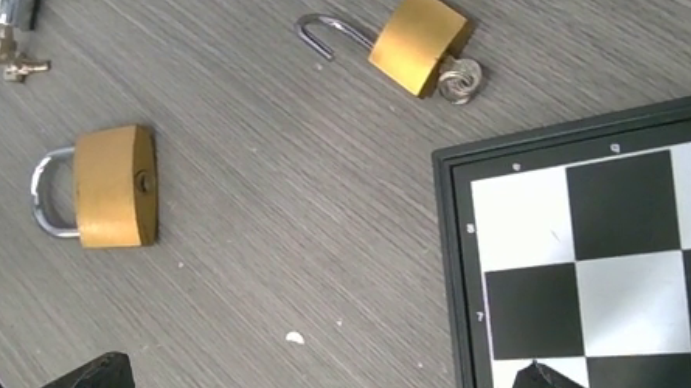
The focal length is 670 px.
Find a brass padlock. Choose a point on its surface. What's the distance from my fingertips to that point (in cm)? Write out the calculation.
Where the fingertips would meet: pixel (322, 371), depth: about 14.9 cm
Brass padlock: pixel (115, 173), depth: about 36.7 cm
Forward = object depth - fingertip depth = 36.7 - 14.9 = 21.8 cm
Right of the fingertips: about -11.8 cm
Down from the fingertips: about -8.4 cm
Total distance = sqrt(forward^2 + right^2 + down^2) = sqrt(21.8^2 + (-11.8)^2 + (-8.4)^2) = 26.2 cm
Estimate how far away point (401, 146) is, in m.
0.30
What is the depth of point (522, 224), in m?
0.26
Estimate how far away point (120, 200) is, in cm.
36.7
